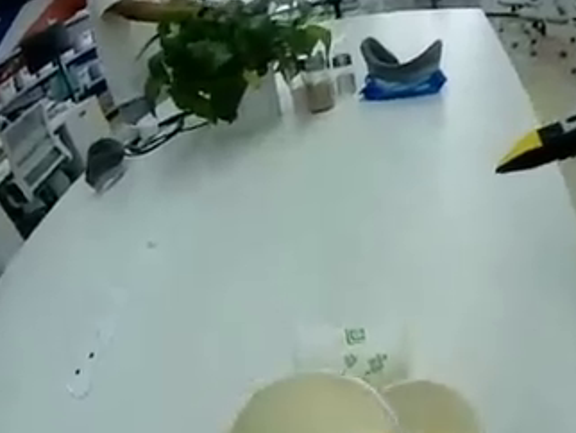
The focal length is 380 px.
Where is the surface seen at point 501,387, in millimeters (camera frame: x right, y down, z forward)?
(171, 142, 254)

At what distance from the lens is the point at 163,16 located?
737 millimetres

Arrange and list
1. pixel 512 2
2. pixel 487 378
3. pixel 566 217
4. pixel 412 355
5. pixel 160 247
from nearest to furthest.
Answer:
pixel 487 378, pixel 412 355, pixel 566 217, pixel 160 247, pixel 512 2

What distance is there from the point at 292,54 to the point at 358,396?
0.73 metres

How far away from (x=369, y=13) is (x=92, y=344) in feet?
11.55

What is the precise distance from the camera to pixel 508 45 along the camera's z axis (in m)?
3.32

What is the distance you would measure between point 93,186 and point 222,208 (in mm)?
467

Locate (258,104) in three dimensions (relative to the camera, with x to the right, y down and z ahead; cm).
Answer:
(-7.3, -23.9, 80.1)

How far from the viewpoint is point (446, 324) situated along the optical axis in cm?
32.1

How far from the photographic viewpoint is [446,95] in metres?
0.71

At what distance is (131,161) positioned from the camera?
977mm

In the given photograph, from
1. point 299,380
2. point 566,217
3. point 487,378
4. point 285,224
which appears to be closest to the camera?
point 299,380

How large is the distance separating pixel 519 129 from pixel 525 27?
4.24 metres

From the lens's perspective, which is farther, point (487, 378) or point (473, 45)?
point (473, 45)

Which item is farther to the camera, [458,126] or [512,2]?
[512,2]

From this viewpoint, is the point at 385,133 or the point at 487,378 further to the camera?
the point at 385,133

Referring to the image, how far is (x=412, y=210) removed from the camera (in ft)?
1.51

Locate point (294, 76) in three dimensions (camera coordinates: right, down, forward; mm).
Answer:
(-1, -301, 785)

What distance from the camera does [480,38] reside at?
103.5 centimetres

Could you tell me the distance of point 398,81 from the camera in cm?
72.6

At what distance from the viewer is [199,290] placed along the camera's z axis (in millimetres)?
476

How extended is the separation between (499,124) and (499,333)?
0.42m

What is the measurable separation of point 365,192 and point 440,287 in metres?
0.20
